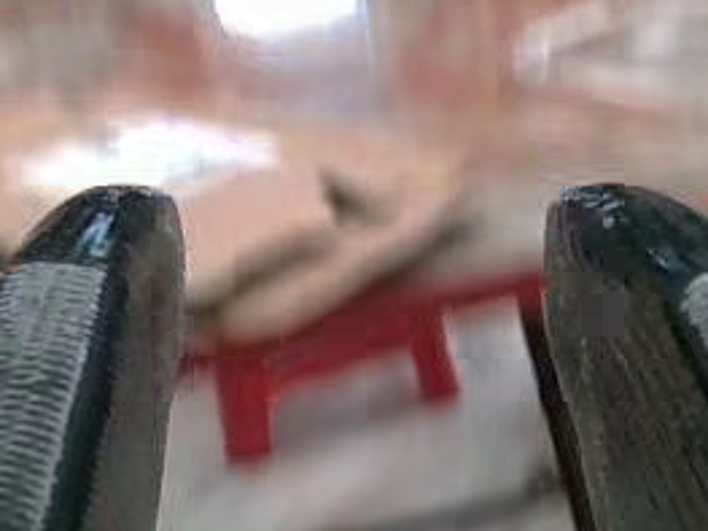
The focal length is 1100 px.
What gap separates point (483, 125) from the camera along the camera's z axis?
0.473 metres

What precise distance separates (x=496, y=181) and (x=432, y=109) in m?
0.093

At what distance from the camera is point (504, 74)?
528 millimetres

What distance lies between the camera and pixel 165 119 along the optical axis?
1.731 ft

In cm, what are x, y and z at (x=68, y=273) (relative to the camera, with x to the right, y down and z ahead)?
(-1.9, 0.1, 7.3)

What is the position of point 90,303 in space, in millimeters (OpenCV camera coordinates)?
(-17, 2, 70)

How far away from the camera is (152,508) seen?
0.279 ft

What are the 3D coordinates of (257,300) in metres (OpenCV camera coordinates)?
(-0.032, 0.011, 0.354)

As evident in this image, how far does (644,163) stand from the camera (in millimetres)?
411

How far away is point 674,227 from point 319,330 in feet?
0.901

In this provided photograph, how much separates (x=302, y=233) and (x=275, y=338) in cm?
4.5

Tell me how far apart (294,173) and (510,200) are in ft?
0.279

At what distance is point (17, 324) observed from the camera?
68 mm

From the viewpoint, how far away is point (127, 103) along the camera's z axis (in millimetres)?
600

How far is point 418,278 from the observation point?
36.5cm

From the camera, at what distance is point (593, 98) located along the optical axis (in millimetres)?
478

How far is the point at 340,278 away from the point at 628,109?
0.170 m

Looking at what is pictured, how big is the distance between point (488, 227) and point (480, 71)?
0.551 ft
